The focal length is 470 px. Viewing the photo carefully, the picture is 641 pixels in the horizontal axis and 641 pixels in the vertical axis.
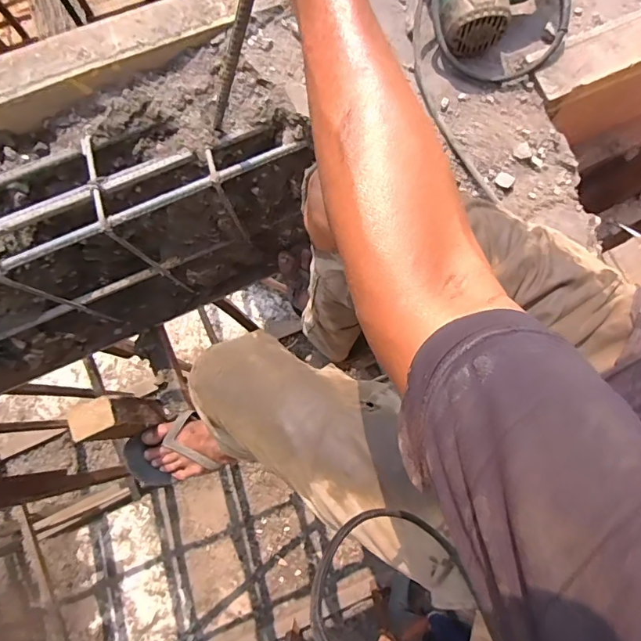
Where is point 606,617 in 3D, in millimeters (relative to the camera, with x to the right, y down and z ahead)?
(78, 81, 125)

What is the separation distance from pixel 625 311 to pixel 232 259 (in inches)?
25.30

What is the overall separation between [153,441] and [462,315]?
774mm

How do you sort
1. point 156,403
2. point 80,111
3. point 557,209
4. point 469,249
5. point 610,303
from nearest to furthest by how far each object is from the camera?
point 469,249, point 610,303, point 557,209, point 80,111, point 156,403

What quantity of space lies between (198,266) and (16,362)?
1.145 ft

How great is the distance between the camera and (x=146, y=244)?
81.0cm

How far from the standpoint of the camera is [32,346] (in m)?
0.844

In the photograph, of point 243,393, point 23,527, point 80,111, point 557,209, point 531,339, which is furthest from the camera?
point 23,527

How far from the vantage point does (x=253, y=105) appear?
0.637 m

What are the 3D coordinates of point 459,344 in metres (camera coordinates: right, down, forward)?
(0.058, 0.010, 0.194)

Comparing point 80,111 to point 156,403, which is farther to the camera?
point 156,403

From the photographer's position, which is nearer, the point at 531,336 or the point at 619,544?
the point at 619,544

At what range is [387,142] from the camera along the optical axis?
0.241 metres

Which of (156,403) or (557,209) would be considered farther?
(156,403)

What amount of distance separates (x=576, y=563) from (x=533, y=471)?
2.8 centimetres

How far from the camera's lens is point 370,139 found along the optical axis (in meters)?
0.242

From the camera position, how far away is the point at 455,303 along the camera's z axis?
0.219 meters

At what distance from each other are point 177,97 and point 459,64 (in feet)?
1.234

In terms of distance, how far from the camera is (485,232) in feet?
1.437

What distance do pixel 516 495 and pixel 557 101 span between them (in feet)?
2.038

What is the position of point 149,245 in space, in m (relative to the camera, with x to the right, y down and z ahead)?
(-0.287, -0.127, 0.813)

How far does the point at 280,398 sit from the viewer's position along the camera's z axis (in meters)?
0.495

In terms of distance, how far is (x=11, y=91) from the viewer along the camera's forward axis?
0.616 m
